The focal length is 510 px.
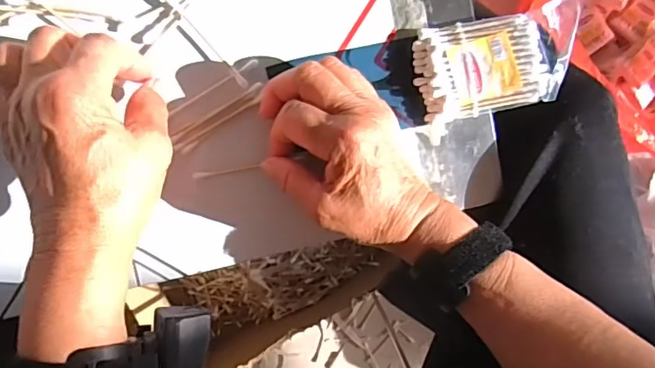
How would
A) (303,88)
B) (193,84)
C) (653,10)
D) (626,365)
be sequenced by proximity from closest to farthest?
1. (626,365)
2. (303,88)
3. (193,84)
4. (653,10)

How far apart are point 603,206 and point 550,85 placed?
0.091 meters

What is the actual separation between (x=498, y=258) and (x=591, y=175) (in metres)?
0.102

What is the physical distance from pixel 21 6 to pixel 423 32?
0.249m

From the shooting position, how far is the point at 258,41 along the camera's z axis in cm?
33.9

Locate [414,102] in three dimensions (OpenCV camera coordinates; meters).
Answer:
(0.061, -0.056, 0.351)

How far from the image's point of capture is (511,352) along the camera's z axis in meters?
0.288

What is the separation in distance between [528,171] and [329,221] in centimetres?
14.9

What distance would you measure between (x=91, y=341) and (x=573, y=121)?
31.7 centimetres

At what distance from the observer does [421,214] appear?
0.308 m

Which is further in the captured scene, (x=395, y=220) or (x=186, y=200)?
(x=186, y=200)

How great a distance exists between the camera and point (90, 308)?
0.817 feet

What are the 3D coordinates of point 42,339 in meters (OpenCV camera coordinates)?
(-0.128, 0.070, 0.243)

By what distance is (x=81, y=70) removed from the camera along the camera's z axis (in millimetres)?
257

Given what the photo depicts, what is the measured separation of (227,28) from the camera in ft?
1.098

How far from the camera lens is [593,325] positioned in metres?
0.269

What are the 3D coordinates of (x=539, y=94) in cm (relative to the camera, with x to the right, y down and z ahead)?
(14.6, -6.1, 34.0)

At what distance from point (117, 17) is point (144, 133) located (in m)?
0.101

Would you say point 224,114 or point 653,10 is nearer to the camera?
point 224,114

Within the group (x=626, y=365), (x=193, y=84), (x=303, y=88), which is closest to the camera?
(x=626, y=365)

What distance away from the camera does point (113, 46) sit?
28.2cm

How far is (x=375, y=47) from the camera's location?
347 mm

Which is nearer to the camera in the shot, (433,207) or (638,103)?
(433,207)
